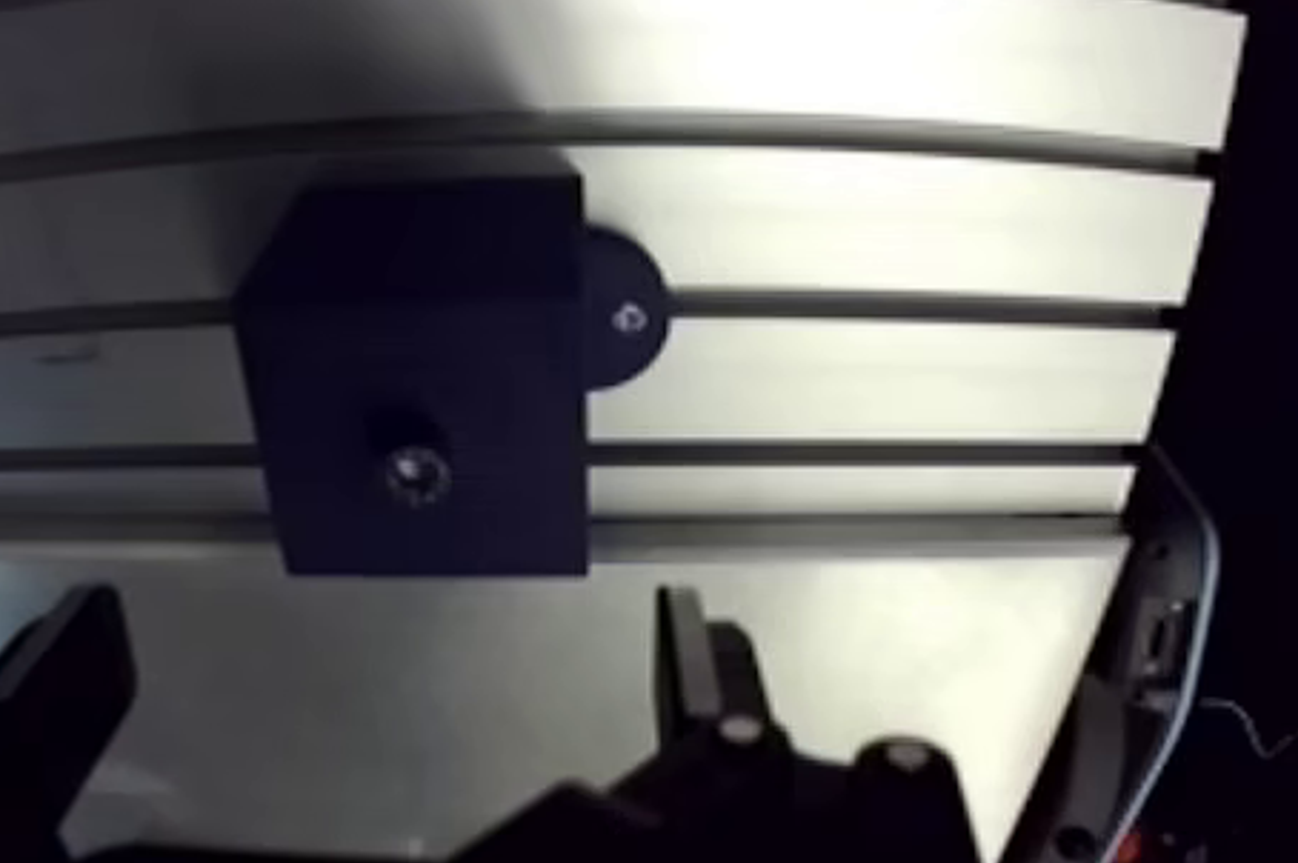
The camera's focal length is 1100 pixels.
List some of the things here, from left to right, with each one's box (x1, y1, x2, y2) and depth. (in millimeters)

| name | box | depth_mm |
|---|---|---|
| black plastic part | [234, 177, 589, 574] | 227 |
| black plastic part | [580, 229, 675, 389] | 284 |

